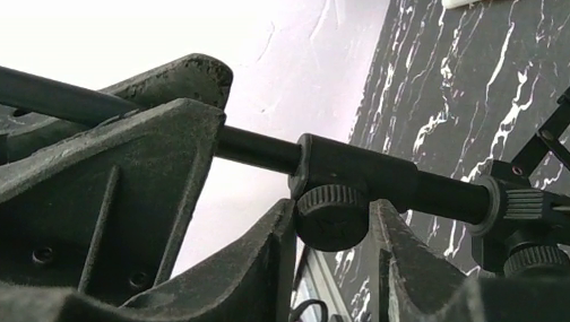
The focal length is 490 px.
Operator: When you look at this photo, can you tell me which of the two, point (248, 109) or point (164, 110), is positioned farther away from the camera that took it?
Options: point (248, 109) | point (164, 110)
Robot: point (248, 109)
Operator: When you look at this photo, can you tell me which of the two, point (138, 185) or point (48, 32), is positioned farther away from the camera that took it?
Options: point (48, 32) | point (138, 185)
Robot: point (48, 32)
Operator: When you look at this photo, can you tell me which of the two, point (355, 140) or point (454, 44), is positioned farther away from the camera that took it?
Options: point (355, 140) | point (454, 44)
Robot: point (355, 140)
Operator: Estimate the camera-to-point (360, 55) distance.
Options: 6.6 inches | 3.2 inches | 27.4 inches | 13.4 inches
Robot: 27.4 inches
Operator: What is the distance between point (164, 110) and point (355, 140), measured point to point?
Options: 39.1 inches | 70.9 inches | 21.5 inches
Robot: 21.5 inches
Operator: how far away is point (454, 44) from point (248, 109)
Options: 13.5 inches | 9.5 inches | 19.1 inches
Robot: 13.5 inches
